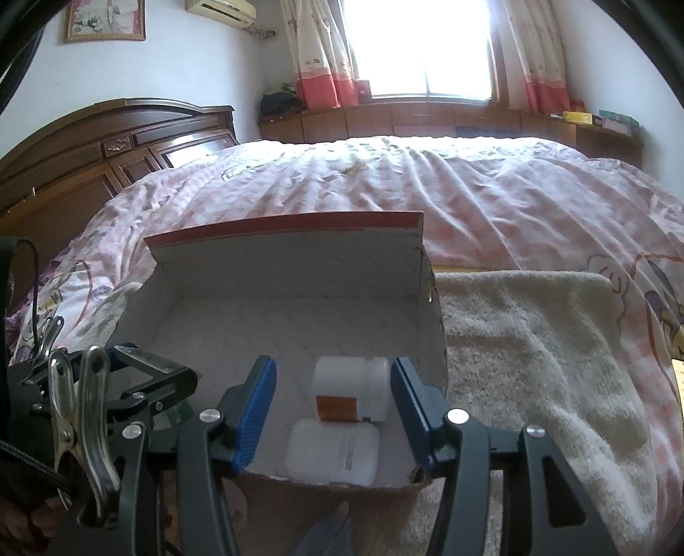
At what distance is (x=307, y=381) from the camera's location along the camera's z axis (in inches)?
7.56

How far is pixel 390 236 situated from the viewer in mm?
194

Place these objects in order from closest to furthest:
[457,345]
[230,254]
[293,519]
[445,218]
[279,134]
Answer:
[293,519] → [457,345] → [230,254] → [445,218] → [279,134]

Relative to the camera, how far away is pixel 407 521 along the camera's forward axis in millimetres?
109

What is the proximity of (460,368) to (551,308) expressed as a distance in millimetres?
117

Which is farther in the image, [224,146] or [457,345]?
[224,146]

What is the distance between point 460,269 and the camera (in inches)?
10.54

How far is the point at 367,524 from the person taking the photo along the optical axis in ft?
0.364

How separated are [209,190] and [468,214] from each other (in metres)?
0.627

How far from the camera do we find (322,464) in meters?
0.127

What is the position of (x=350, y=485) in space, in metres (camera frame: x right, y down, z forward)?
(0.005, 0.092, 0.097)

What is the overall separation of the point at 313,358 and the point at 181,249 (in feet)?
0.552

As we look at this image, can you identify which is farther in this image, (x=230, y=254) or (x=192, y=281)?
(x=192, y=281)

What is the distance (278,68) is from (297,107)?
2.112 ft

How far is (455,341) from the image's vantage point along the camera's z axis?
0.651 feet

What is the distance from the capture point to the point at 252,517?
0.117 m

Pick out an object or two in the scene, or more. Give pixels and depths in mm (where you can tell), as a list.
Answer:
- jar (349, 387): 144 mm
- dark wooden headboard (109, 142)
- cream towel (531, 344): 177 mm

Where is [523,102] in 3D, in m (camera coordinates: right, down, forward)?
(1.744, -1.696, 1.783)
